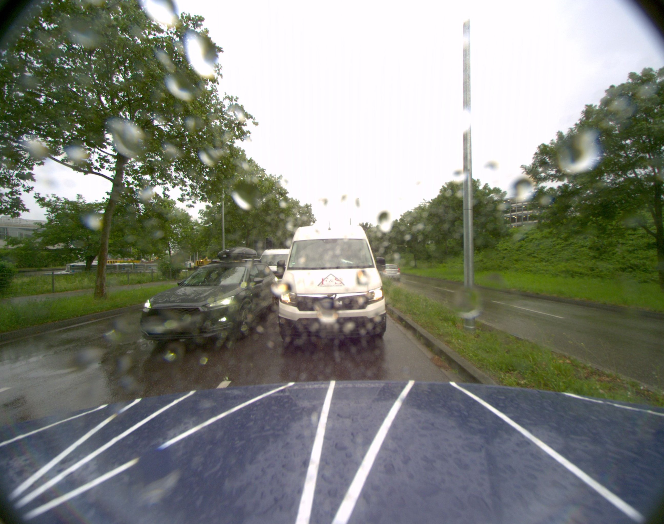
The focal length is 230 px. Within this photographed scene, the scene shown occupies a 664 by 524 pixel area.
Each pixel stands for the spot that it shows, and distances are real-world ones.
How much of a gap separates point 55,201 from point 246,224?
58.9 ft

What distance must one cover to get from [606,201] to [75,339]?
59.8ft

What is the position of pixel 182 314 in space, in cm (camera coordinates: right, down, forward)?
(-258, 85, 399)

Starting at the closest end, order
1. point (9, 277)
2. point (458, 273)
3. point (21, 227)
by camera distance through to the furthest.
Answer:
point (9, 277), point (458, 273), point (21, 227)

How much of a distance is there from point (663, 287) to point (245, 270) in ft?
54.3

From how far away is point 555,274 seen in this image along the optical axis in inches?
663

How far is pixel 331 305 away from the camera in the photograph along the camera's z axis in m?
3.81

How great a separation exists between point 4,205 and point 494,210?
29537 millimetres

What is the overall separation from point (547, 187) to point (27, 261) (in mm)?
46874

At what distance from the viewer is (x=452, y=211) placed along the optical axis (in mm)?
22531

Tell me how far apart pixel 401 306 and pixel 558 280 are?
15992mm

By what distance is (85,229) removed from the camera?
23.6m

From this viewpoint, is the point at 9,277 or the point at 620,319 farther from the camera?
the point at 9,277

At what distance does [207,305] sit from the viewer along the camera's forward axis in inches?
170

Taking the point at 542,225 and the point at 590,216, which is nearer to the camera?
the point at 590,216

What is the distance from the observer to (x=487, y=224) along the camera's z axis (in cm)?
2480

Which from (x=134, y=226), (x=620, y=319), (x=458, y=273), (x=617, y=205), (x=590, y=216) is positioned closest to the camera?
(x=620, y=319)

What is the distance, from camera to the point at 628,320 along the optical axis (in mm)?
7534

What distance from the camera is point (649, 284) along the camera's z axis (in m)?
12.0

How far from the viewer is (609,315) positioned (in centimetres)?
811

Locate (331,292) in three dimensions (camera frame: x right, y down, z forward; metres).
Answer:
(-0.03, 0.47, 3.94)

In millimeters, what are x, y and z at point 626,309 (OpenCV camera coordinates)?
(9996, 1549, 7948)

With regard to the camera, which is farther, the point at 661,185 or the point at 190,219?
the point at 190,219
